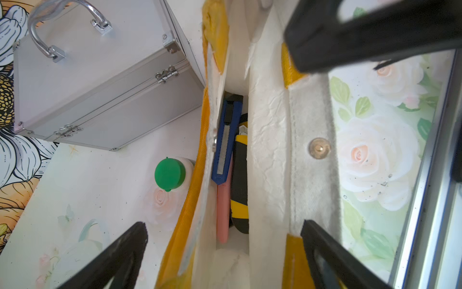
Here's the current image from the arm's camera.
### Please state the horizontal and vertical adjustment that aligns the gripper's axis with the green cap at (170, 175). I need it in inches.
3.0 inches to the left, 2.1 inches down

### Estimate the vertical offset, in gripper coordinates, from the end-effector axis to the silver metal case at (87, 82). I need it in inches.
2.1 inches up

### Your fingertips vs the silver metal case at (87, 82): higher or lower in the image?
lower

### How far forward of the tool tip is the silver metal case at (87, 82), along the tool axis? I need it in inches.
6.3 inches

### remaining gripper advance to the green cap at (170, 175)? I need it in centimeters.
11.5 centimeters

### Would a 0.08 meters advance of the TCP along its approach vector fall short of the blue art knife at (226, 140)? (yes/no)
yes

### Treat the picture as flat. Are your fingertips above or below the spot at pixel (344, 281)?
above

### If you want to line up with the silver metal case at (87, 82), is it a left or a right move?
left

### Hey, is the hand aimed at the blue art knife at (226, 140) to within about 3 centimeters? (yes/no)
yes

